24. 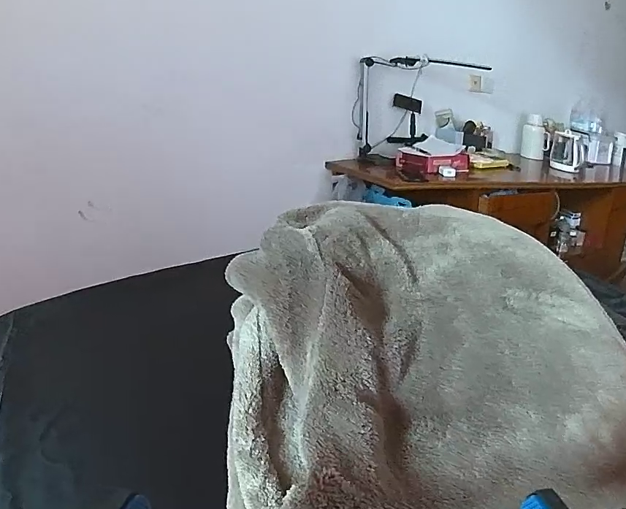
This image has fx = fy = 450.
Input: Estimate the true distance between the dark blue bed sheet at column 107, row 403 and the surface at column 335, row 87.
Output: Looks like 160 cm.
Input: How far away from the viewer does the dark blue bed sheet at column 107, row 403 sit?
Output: That's 32 cm.
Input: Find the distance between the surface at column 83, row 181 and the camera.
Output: The camera is 149 cm from the surface at column 83, row 181.
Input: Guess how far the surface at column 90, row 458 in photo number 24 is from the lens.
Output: About 27 cm from the camera.
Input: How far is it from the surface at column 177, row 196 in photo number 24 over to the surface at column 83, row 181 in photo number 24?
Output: I'd say 36 cm.
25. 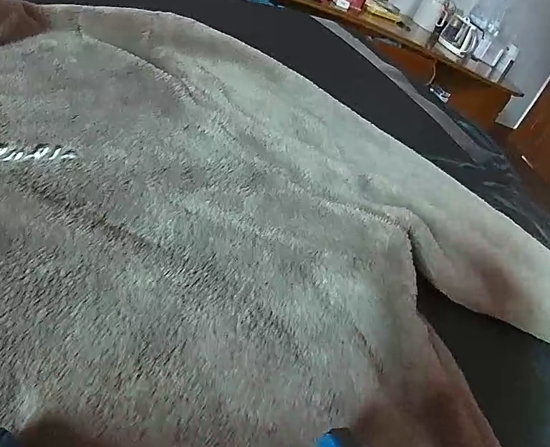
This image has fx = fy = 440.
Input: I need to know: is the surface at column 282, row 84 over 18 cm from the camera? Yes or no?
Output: yes
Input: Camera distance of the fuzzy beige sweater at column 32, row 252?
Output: Its depth is about 14 cm.
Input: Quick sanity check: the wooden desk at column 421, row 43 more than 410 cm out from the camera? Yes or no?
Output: no
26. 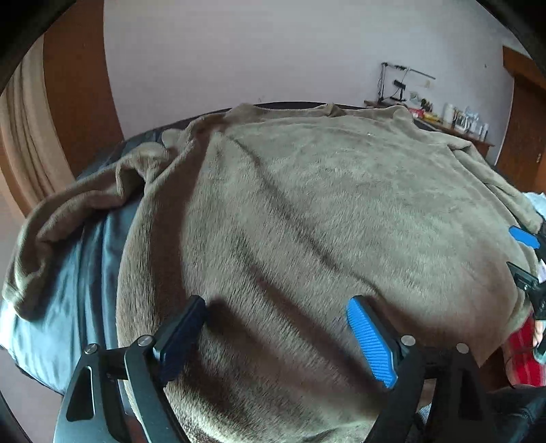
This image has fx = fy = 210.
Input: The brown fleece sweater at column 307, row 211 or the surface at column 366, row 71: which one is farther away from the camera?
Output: It would be the surface at column 366, row 71.
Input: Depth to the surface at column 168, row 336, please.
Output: I'd say 7 cm.
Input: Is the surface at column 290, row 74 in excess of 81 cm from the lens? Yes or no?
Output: yes
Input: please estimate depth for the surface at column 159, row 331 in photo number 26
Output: The camera is 7 cm from the surface at column 159, row 331 in photo number 26.
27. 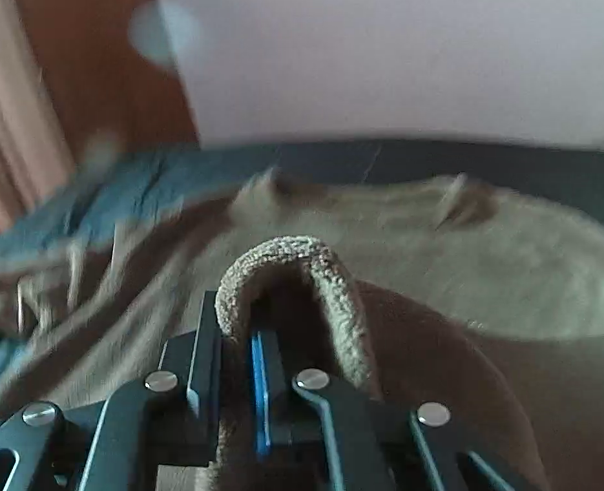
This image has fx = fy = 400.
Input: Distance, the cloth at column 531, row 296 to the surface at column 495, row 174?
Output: Estimated: 21 cm.
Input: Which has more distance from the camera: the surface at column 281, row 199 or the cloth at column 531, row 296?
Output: That's the surface at column 281, row 199.
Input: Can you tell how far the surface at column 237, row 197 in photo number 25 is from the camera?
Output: The depth is 20 cm.
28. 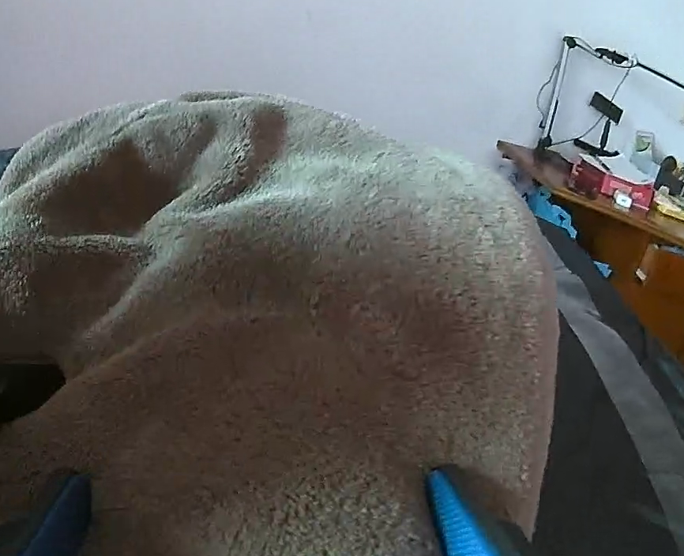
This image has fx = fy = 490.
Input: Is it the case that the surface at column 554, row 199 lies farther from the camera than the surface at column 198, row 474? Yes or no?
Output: yes
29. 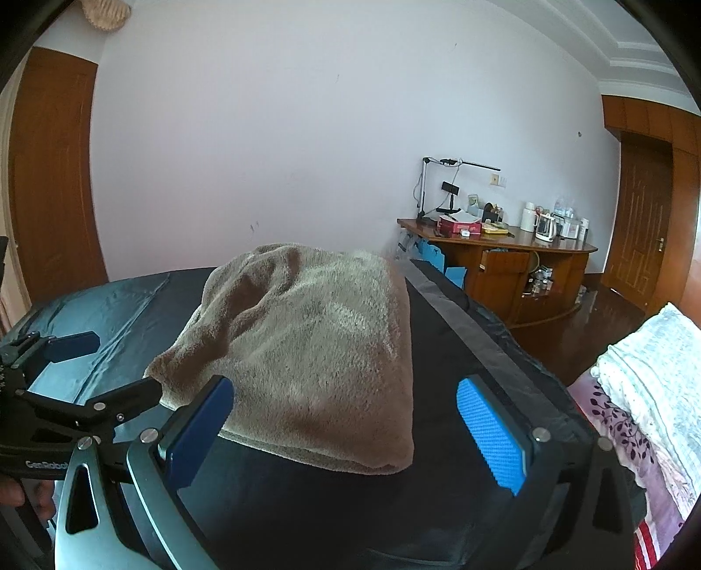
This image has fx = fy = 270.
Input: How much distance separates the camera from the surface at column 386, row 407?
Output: 19 cm from the camera.
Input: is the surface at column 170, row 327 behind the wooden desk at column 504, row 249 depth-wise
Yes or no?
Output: no
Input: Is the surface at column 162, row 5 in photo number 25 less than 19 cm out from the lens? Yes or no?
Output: no
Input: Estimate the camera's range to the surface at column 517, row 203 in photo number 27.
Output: The surface at column 517, row 203 in photo number 27 sits about 38 cm away.
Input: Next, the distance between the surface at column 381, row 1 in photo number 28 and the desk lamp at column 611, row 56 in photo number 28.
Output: Somewhere around 79 cm.
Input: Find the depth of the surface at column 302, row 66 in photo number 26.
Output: Looks like 132 cm.
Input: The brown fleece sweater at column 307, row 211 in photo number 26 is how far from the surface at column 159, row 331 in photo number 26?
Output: Approximately 14 cm.
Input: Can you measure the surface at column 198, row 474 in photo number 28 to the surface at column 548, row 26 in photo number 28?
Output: Roughly 168 cm.
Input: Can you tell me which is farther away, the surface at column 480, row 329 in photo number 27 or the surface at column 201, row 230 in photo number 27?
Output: The surface at column 201, row 230 in photo number 27 is more distant.
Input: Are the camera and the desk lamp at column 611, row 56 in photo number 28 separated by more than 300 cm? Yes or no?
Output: no
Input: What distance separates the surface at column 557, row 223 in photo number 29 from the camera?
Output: It's about 168 cm away.
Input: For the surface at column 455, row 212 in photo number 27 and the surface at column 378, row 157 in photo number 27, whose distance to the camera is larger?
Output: It's the surface at column 378, row 157 in photo number 27.
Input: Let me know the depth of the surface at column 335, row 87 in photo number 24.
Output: The depth is 170 cm.
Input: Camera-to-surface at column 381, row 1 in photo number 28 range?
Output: I'd say 133 cm.
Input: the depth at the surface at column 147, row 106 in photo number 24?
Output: That's 149 cm.
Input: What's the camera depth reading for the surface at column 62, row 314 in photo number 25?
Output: Roughly 13 cm from the viewpoint.
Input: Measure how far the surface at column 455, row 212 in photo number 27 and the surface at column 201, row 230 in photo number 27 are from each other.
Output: Roughly 28 cm.
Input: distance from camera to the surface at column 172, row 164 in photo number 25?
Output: The camera is 20 cm from the surface at column 172, row 164 in photo number 25.
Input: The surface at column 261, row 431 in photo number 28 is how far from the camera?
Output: It's roughly 11 cm from the lens.
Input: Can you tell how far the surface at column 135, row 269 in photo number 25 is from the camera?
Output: It's 15 cm away.
